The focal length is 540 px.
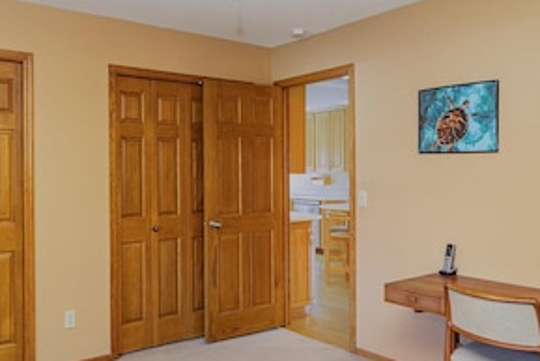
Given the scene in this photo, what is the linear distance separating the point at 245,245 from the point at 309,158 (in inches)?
215

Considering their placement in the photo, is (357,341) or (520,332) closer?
(520,332)

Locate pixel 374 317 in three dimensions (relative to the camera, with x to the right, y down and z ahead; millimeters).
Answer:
(730, 976, 3894)

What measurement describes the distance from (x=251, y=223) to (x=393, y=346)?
145 cm

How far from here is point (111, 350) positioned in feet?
12.2

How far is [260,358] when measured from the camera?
3870 mm

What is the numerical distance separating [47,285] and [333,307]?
2.89 meters

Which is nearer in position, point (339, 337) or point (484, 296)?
point (484, 296)

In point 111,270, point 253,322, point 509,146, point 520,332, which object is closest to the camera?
point 520,332

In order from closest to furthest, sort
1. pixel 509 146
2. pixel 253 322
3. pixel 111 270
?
pixel 509 146, pixel 111 270, pixel 253 322

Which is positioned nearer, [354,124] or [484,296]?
[484,296]

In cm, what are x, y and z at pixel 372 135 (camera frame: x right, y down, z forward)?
(71, -32, 390)

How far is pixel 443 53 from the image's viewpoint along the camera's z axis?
3.48 m

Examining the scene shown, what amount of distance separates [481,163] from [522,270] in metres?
0.65

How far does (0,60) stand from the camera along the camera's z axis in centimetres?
331

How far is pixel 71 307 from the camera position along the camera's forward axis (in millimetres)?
3547

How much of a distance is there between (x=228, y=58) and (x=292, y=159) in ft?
3.92

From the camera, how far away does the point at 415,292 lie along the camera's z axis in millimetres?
3021

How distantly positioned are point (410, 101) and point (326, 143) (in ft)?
18.5

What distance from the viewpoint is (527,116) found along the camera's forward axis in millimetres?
3095

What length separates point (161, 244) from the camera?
4.10m

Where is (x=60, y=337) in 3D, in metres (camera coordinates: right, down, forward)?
(-1.42, 1.06, 3.49)

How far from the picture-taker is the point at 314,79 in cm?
437
